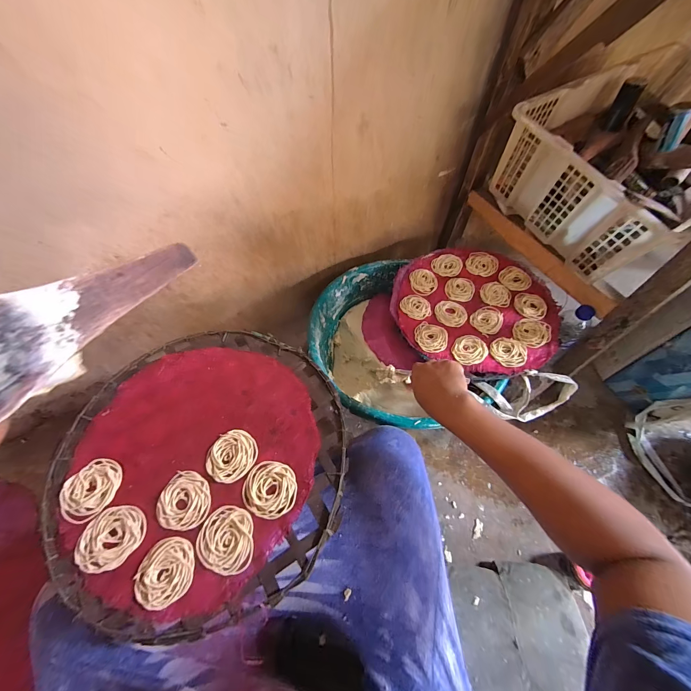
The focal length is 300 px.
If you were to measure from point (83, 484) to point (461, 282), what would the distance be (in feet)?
2.576

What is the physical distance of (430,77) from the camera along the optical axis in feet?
1.910

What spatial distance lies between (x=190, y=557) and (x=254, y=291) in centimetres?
55.0

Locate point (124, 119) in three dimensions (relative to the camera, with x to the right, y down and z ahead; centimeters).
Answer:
(-30.5, -31.1, 41.6)

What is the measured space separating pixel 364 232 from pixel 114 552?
2.505ft

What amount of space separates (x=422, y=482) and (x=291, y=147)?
618mm

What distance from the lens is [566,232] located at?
0.605m

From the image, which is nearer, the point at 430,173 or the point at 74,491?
the point at 74,491

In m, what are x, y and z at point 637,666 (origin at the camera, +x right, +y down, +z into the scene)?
(0.196, 0.215, 0.202)

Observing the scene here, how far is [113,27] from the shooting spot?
35.4cm

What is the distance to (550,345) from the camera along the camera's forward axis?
24.39 inches

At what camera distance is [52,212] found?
449 mm

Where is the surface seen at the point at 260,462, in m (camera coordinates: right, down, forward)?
(-0.121, 0.167, 0.428)

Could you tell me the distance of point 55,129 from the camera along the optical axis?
39.0cm

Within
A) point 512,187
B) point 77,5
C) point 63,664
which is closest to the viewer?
point 77,5

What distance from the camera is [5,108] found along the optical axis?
0.359m

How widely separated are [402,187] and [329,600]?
2.668ft

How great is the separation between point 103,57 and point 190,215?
0.702ft

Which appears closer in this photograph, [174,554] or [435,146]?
[174,554]

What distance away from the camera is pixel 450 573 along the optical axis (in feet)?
1.769

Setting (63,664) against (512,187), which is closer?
(63,664)

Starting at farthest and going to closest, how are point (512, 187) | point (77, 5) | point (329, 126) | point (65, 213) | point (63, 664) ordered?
point (512, 187)
point (329, 126)
point (65, 213)
point (63, 664)
point (77, 5)

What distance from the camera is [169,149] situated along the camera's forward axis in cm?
46.5
